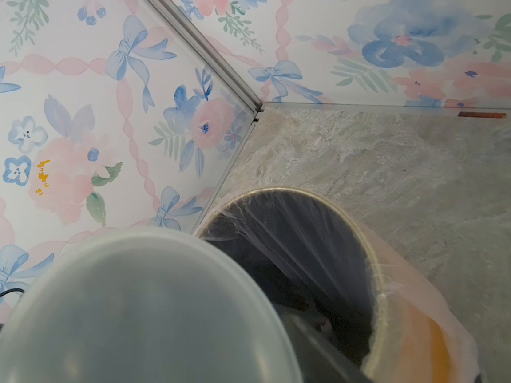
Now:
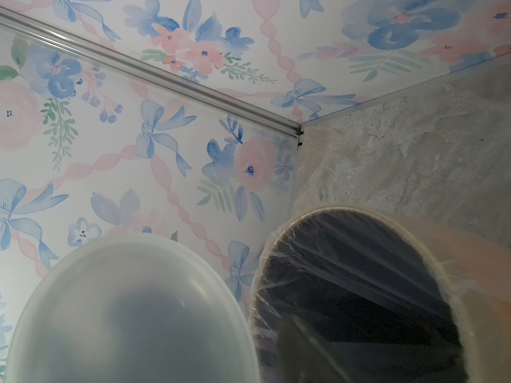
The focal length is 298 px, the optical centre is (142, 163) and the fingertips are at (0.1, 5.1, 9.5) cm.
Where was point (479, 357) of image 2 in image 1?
[384, 340]
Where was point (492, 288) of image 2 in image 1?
[408, 293]
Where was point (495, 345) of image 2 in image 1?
[397, 334]
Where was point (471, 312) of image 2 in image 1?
[390, 308]
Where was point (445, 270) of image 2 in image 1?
[381, 270]
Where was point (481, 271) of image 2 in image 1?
[403, 278]
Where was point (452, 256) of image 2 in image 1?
[387, 261]
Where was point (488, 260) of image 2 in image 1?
[407, 271]
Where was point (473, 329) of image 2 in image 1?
[387, 320]
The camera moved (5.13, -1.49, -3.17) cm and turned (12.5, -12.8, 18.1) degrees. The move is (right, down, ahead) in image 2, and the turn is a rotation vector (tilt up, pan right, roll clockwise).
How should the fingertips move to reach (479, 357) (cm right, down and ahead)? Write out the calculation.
In image 1: (384, 340)
Lens distortion: small
With the camera's turn undone = (384, 340) rotated by (-12.5, 12.8, -18.1) degrees = (672, 371)
Shift in x = 672 - 479 = 193 px
Pixels from centre = 672 - 142 = 530 px
Depth = (focal length · move right - pixels from centre · move ahead) / shift = (298 · 5.13 - 530 · (-3.17)) / 193 = (1528.74 - (-1680.1)) / 193 = 3208.84 / 193 = 16.6 cm
Right of the camera ≈ 18.8 cm
Down from the camera ≈ 10.0 cm
Offset = (right, down, depth) - fingertips = (18.8, 10.0, 16.6) - (0.1, 5.1, 9.5) = (18.7, 4.9, 7.1) cm
Is that point where the fingertips would close? no
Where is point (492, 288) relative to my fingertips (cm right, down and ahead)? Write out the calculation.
In image 1: (408, 293)
Lens distortion: small
With the camera's turn undone = (408, 293) rotated by (-12.5, 12.8, -18.1) degrees = (666, 288)
Shift in x = 666 - 492 = 174 px
Pixels from centre = 666 - 142 = 524 px
Depth = (focal length · move right - pixels from centre · move ahead) / shift = (298 · 5.13 - 524 · (-3.17)) / 174 = (1528.74 - (-1661.08)) / 174 = 3189.82 / 174 = 18.3 cm
Right of the camera ≈ 21.5 cm
Down from the camera ≈ 7.1 cm
Offset = (right, down, depth) - fingertips = (21.5, 7.1, 18.3) - (0.1, 5.1, 9.5) = (21.4, 2.0, 8.8) cm
Is that point where the fingertips would close? no
